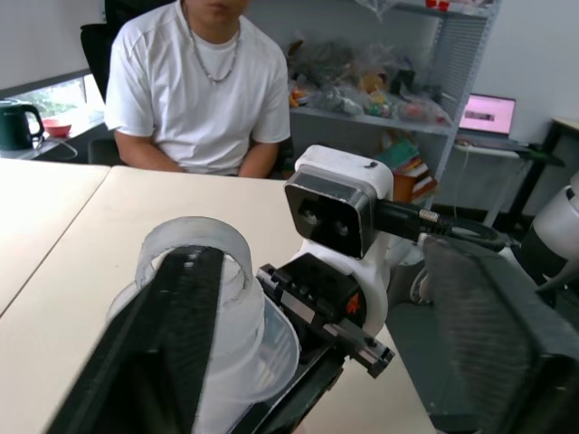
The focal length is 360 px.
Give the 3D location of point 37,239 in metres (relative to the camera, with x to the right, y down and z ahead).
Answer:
(-0.304, 0.024, 0.425)

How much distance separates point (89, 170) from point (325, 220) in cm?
55.0

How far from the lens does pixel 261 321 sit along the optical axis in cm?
12.8

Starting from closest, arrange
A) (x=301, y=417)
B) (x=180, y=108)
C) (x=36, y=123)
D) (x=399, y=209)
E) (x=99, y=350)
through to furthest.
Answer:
(x=99, y=350) < (x=301, y=417) < (x=399, y=209) < (x=180, y=108) < (x=36, y=123)

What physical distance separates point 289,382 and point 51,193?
52.3 centimetres

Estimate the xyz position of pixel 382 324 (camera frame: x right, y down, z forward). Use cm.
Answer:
(5.2, 5.9, 20.0)

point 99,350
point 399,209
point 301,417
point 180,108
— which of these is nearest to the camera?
point 99,350

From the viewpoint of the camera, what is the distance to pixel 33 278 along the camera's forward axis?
372 millimetres

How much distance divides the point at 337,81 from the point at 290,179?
145.4 centimetres

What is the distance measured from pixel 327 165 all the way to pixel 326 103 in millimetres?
1337

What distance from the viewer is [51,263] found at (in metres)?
0.40

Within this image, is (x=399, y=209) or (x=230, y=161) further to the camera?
(x=230, y=161)

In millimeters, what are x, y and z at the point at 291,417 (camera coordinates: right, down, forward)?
(1, 77, 137)

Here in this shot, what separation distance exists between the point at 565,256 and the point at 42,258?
504 millimetres

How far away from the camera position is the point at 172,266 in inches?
3.20

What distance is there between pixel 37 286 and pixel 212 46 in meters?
0.72

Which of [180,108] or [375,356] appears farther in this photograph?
[180,108]

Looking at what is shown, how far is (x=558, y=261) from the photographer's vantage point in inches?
10.45

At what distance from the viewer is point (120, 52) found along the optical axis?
32.48 inches

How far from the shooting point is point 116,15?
1055 millimetres

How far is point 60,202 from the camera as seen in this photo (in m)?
0.50

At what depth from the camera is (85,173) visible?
584mm

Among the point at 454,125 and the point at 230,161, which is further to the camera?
the point at 454,125
